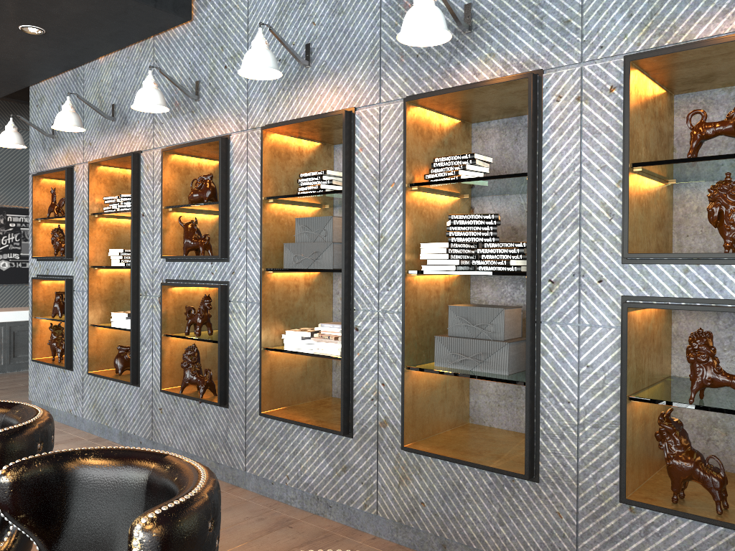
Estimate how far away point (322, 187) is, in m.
3.876
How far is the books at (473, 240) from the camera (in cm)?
320.1
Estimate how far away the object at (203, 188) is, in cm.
453.3
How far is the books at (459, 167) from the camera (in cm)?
328.7
